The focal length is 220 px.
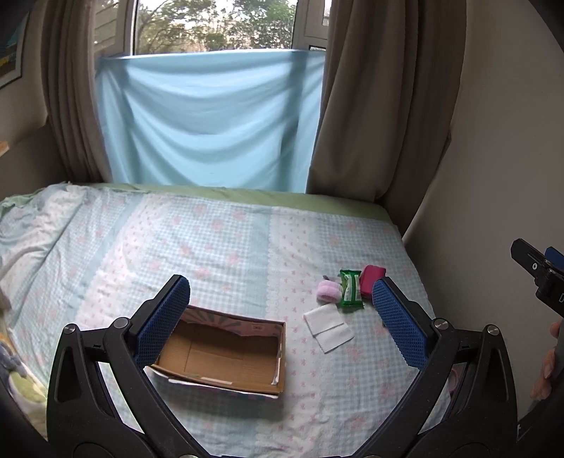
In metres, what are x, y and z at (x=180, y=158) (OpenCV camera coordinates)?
(-0.560, -0.314, 1.066)

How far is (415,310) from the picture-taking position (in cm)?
7.6

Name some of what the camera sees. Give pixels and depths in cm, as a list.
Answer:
- blue cloth (211, 123): 95.2 cm
- empty open cardboard box (225, 355): 43.2 cm
- checked light-blue sheet (229, 246): 70.0 cm

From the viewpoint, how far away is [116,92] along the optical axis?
0.767m

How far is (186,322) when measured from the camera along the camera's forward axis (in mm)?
476

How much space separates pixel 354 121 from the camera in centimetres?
74.0

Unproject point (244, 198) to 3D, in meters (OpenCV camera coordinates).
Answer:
(-0.158, -0.073, 0.893)

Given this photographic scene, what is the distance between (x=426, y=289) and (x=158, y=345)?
3.353 feet

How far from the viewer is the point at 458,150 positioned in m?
0.623

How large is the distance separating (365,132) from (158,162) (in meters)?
1.085

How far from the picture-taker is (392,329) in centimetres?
8.7

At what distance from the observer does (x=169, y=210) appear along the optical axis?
793mm

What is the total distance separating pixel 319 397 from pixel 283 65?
1.158 meters

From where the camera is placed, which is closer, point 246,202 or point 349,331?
point 349,331

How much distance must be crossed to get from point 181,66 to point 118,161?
72.0 cm

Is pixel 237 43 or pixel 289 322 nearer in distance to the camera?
pixel 289 322

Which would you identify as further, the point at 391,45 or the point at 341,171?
the point at 341,171

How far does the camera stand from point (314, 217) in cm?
83.7
